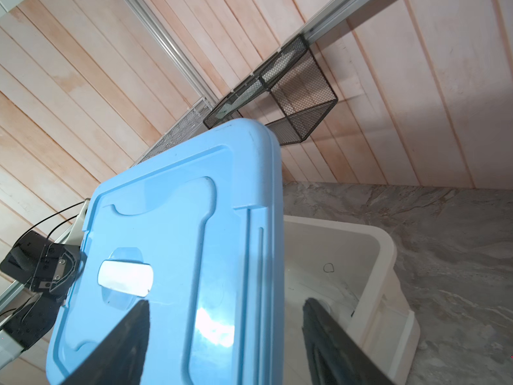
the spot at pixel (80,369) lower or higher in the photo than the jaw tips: lower
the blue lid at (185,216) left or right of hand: left
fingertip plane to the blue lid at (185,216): 0.091 meters
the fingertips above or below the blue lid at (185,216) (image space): below
